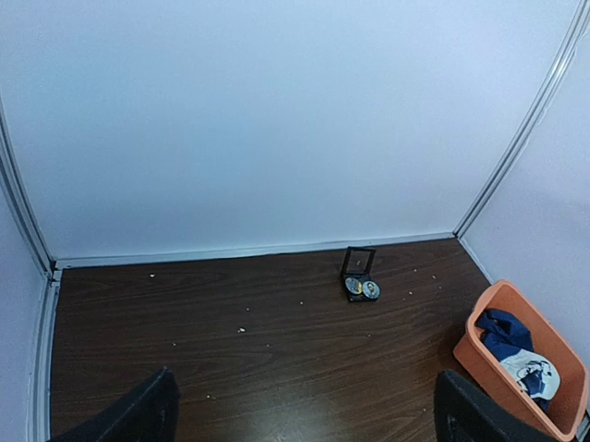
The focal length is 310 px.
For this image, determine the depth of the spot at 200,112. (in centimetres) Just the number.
47.0

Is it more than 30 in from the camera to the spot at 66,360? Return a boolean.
False

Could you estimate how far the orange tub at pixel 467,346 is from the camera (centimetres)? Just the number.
53.6

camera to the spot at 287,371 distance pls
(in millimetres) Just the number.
498

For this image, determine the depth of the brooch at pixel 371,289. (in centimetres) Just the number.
66.4

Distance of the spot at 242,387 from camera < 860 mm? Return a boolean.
True

